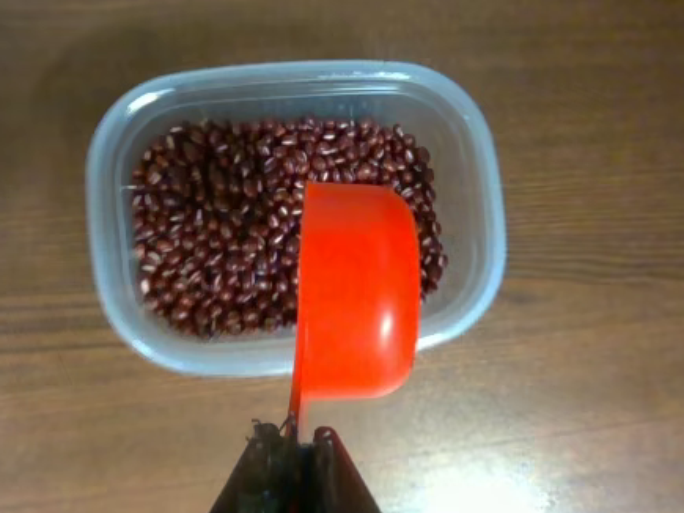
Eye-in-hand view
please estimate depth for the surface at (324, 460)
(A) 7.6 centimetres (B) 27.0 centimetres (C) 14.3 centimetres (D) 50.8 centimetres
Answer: (A)
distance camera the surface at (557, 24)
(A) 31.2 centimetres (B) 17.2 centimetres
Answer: (A)
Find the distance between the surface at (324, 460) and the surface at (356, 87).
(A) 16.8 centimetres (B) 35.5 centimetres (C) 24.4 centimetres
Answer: (A)
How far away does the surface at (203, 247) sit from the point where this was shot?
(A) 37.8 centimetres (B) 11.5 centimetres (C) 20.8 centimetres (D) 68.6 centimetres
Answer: (C)
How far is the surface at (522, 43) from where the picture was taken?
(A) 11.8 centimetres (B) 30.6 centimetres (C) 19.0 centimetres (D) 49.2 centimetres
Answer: (B)
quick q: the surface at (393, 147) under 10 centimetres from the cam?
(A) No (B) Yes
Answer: (A)
